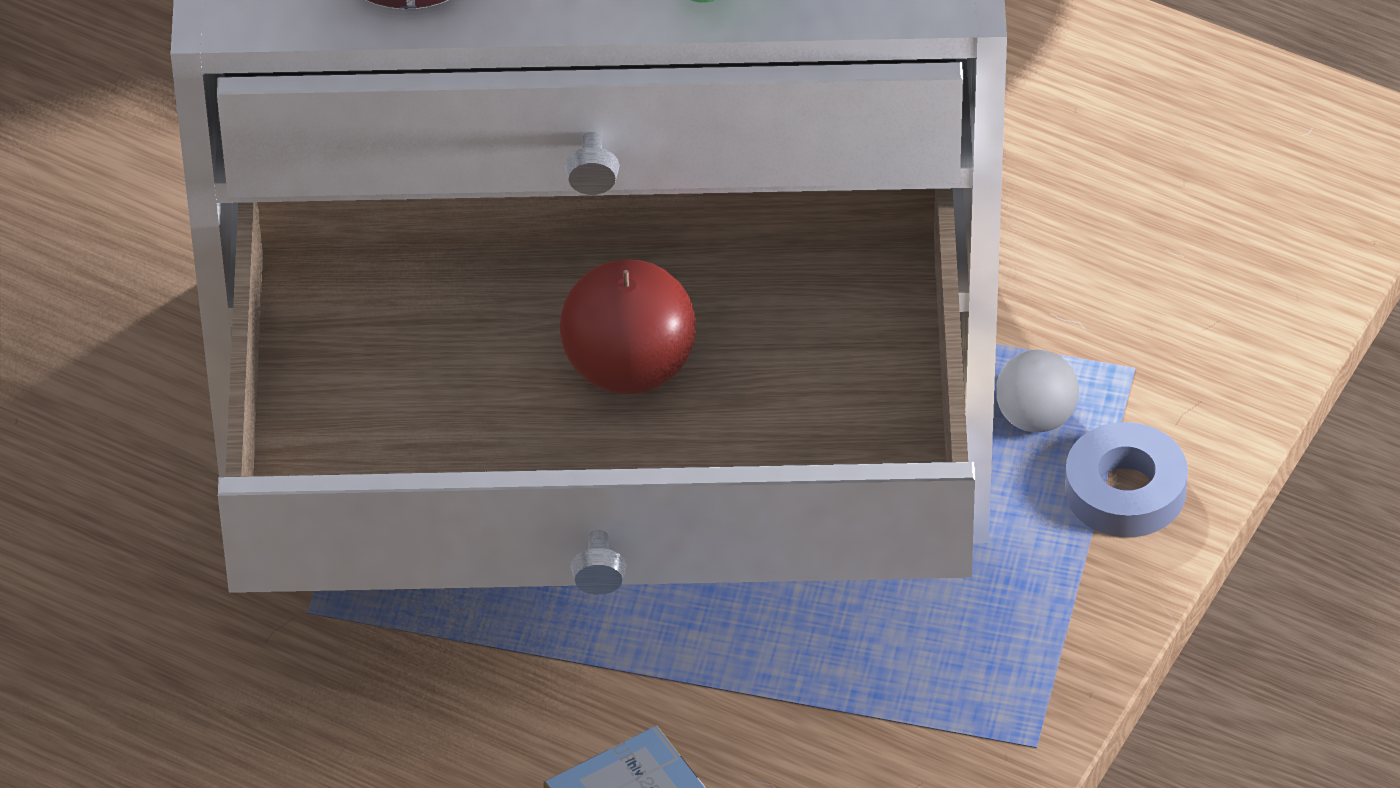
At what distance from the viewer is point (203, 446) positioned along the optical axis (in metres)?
3.403

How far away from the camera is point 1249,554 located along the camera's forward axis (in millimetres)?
4467

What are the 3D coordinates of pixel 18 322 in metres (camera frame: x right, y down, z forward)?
(-0.390, -0.041, 3.465)

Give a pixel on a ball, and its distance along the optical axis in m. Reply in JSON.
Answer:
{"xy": [1037, 391], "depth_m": 3.366}

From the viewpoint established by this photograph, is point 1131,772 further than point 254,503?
Yes

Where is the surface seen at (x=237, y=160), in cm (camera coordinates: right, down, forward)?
(-23.6, -11.9, 308.7)

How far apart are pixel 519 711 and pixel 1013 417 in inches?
13.05

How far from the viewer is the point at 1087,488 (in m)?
3.348

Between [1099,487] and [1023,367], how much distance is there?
82 mm

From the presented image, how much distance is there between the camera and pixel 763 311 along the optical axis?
3180 mm

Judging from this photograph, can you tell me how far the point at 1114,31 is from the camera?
360.4 centimetres

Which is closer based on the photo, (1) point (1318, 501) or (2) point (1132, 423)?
(2) point (1132, 423)

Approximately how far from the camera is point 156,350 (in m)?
3.450

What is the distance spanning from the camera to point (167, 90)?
358.3 cm

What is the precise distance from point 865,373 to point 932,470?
0.507 feet

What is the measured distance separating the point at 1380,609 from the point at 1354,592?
0.95 inches

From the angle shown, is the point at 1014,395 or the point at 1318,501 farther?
the point at 1318,501

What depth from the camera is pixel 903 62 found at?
10.377 feet
